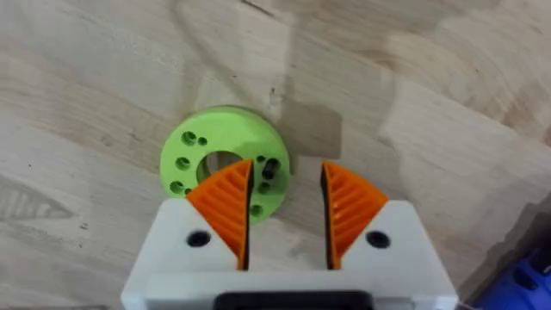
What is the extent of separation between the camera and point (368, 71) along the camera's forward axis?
8.03 inches

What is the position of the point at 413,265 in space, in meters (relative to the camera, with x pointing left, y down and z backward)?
(-0.049, 0.042, -0.114)

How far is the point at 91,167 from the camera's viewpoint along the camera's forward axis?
0.236m

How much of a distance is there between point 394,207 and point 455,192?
122 mm

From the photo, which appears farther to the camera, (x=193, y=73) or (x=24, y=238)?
(x=24, y=238)

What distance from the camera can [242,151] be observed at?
20.6 cm

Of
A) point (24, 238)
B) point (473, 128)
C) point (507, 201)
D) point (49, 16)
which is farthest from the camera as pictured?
point (24, 238)

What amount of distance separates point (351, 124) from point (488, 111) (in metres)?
0.092

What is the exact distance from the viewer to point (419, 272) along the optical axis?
0.111 meters

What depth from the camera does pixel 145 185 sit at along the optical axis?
24.1 centimetres

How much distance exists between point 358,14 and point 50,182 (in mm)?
254

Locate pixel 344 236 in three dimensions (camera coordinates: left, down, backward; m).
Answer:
(-0.029, 0.038, -0.139)

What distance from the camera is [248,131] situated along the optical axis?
20.1cm

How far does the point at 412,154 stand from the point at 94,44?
0.227 meters

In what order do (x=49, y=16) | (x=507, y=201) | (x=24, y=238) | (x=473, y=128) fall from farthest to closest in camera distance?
(x=24, y=238), (x=507, y=201), (x=473, y=128), (x=49, y=16)

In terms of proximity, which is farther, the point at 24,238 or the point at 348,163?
the point at 24,238

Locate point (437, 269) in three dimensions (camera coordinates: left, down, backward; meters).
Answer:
(-0.056, 0.042, -0.111)

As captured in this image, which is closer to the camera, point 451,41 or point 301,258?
point 451,41

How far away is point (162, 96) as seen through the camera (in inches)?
8.40

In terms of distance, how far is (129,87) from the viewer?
0.693 ft

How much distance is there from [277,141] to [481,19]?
0.474 ft

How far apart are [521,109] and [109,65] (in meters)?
0.276

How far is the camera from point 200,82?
209 mm
